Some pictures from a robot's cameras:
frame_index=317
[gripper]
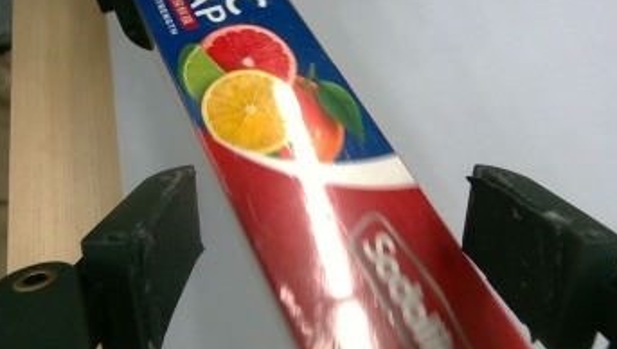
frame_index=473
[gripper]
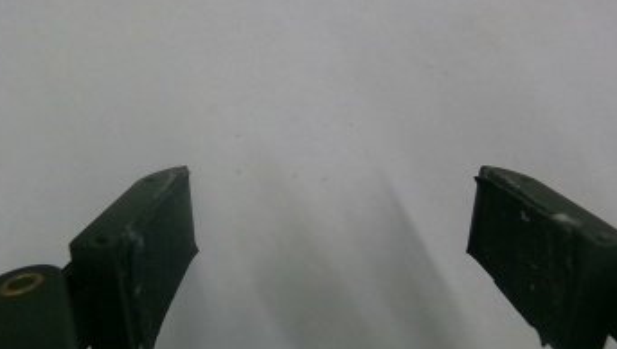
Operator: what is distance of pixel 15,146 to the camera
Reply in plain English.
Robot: Judging by eye, pixel 15,146 is 13.7 cm from the camera.
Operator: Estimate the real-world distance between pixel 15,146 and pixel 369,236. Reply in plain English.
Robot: As the crow flies, pixel 15,146 to pixel 369,236 is 12.7 cm.
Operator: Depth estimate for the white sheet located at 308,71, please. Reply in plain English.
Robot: In this image, the depth of the white sheet located at 308,71 is roughly 15.0 cm.
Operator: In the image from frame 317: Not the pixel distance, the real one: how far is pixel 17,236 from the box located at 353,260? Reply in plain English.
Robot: The box located at 353,260 lies at a distance from pixel 17,236 of about 23.0 cm.
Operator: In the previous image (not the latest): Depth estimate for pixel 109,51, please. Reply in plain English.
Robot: Pixel 109,51 appears at a camera distance of 29.0 cm.
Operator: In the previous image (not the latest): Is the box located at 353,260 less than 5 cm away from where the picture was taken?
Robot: No.
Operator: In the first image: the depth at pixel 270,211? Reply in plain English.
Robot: The range from the camera to pixel 270,211 is 11.3 cm.
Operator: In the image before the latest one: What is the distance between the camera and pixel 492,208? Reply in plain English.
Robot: The range from the camera to pixel 492,208 is 8.8 cm.
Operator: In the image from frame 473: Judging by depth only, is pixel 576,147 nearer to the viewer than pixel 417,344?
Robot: No.
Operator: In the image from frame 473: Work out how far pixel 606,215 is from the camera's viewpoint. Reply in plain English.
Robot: Judging by eye, pixel 606,215 is 13.7 cm from the camera.
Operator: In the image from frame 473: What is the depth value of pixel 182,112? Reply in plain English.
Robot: The camera is separated from pixel 182,112 by 14.3 cm.
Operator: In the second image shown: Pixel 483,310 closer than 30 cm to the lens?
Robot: Yes.
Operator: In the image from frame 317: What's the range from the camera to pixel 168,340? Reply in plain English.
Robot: The distance between the lens and pixel 168,340 is 20.0 cm.
